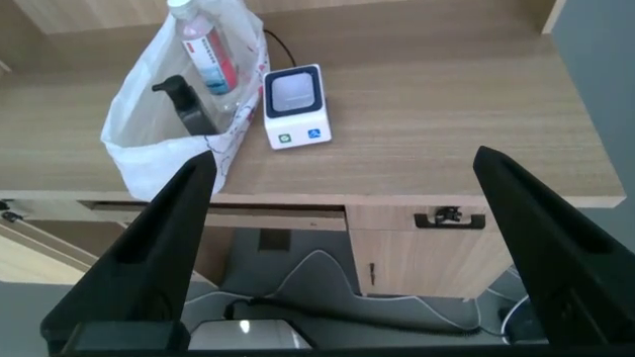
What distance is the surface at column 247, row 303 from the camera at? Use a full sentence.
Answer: The camera sees the surface at column 247, row 303 at a depth of 111.4 centimeters.
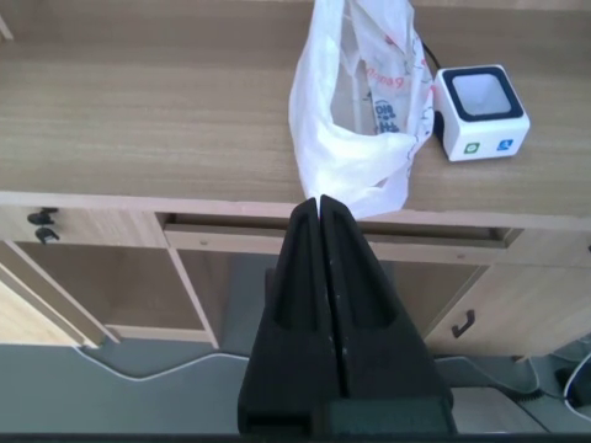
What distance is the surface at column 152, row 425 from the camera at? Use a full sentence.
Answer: The camera sees the surface at column 152, row 425 at a depth of 99.1 centimeters.
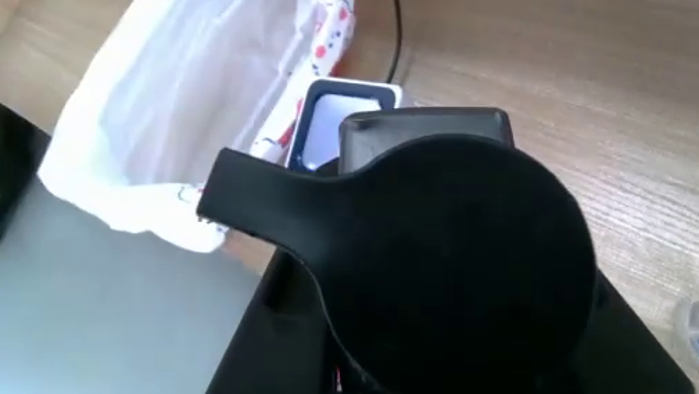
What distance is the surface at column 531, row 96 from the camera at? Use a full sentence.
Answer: The camera sees the surface at column 531, row 96 at a depth of 38.8 centimeters.
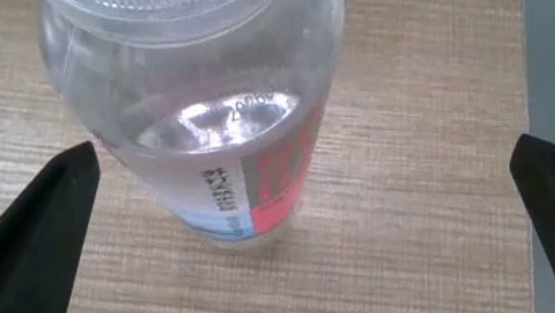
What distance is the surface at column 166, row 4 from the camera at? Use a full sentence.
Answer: The camera sees the surface at column 166, row 4 at a depth of 6.6 centimeters.
